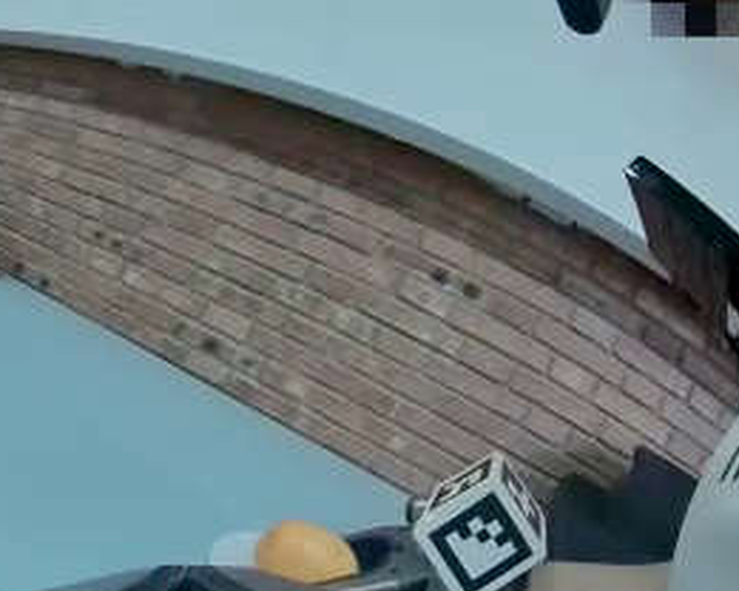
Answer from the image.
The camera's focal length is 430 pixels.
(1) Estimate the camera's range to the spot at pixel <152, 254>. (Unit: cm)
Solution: about 94.0 cm
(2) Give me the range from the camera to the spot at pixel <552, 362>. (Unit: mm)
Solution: about 985 mm
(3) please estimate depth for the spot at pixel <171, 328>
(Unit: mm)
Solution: about 921 mm
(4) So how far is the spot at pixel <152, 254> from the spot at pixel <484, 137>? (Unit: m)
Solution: about 0.761 m
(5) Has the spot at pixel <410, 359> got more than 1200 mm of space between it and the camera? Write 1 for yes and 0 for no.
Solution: 0
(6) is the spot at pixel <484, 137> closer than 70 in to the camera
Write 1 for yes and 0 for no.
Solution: 1
